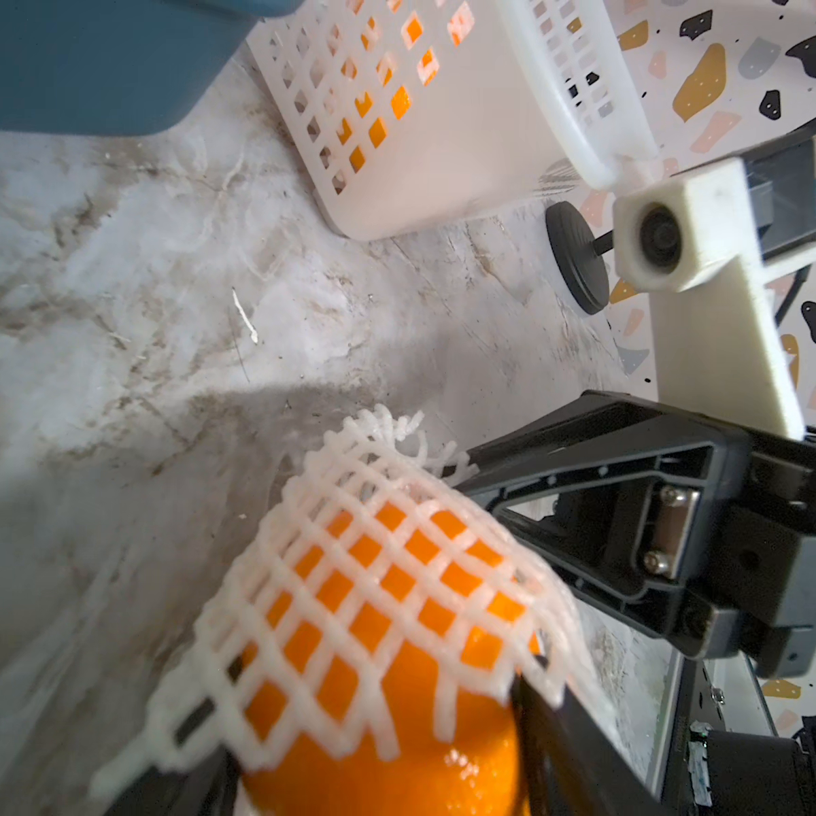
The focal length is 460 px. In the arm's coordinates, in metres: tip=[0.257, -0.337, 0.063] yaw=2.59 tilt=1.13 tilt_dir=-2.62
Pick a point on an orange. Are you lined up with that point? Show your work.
Orange: pixel (462, 777)
Going straight down, the gripper lands at: (376, 683)
Error right in the image ~ -0.002 m
Error up in the image ~ -0.012 m
Image right, in the arm's axes = (cos(yaw), sin(yaw)) = (cos(2.59), sin(2.59)) = (-0.852, 0.524)
Image up, in the arm's axes = (-sin(yaw), cos(yaw)) = (-0.524, -0.852)
Move = error right * image right + error up * image up = -0.002 * (-0.852, 0.524) + (-0.012) * (-0.524, -0.852) = (0.008, 0.009) m
Target = tip + move = (0.257, -0.337) + (0.008, 0.009) = (0.265, -0.328) m
Distance to move = sqrt(0.008**2 + 0.009**2) = 0.012 m
Lined up (within 0.02 m)? 0.012 < 0.02, so yes
